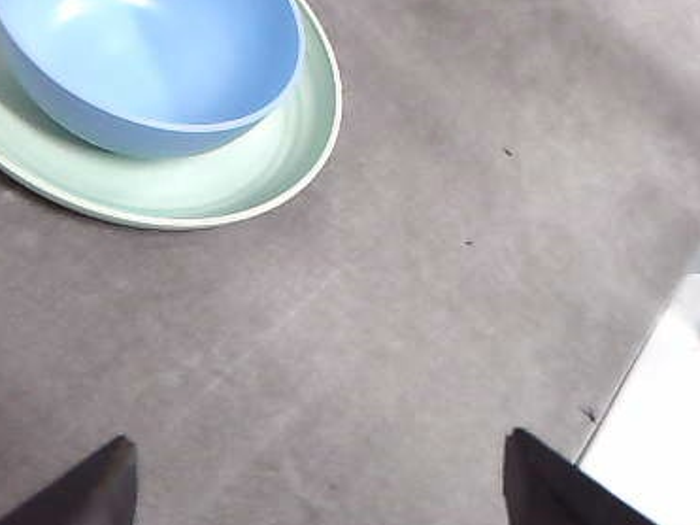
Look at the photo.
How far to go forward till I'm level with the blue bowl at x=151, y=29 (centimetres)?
Roughly 34.1 centimetres.

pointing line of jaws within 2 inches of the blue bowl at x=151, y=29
no

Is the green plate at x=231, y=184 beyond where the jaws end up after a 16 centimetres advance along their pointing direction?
yes

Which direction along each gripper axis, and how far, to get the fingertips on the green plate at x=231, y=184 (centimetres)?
Go 4.5 centimetres left, 4.1 centimetres down and 28.7 centimetres forward.

